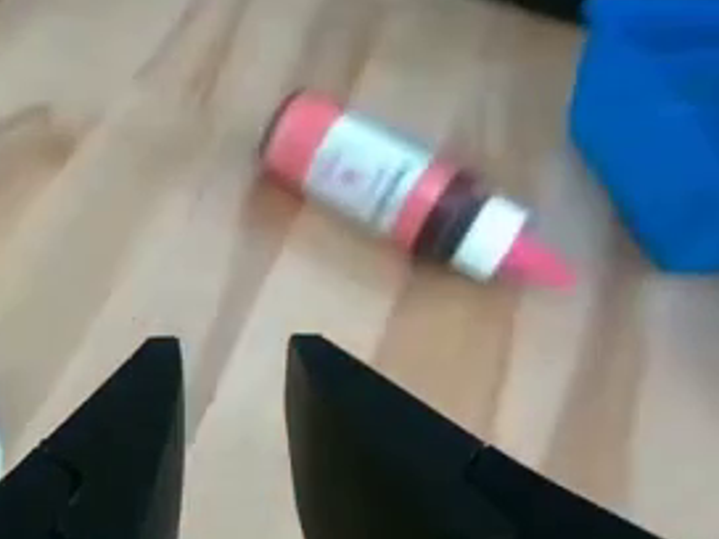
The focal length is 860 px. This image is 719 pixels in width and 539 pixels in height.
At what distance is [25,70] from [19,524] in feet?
1.08

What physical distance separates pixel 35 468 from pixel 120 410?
1.3cm

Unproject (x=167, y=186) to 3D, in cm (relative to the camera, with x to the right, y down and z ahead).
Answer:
(-7.4, -3.2, 32.5)

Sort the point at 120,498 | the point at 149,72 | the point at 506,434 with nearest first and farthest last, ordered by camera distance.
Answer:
the point at 120,498 < the point at 506,434 < the point at 149,72

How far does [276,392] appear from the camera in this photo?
28.1 centimetres

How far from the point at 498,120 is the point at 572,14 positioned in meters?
0.10

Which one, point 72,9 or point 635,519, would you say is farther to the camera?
point 72,9

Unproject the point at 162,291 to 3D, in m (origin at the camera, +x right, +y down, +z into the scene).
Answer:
(-0.068, 0.008, 0.293)

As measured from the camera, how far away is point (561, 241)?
1.173 feet

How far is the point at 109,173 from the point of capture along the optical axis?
32.2 cm

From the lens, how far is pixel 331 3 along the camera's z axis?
1.408ft

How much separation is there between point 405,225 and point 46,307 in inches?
5.09

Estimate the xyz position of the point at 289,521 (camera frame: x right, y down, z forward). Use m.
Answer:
(-0.021, 0.073, 0.255)

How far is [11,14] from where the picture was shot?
0.37 metres

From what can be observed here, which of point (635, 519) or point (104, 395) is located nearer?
point (104, 395)

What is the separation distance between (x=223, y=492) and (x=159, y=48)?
0.693 ft

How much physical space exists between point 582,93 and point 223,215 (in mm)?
164

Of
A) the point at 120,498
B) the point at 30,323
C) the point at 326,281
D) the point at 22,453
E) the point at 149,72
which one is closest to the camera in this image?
the point at 120,498

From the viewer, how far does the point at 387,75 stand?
15.83 inches

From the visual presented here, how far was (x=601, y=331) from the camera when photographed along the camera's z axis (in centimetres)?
33.3

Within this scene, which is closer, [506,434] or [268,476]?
[268,476]

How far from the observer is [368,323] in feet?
1.01

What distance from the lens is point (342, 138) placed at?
1.042 feet
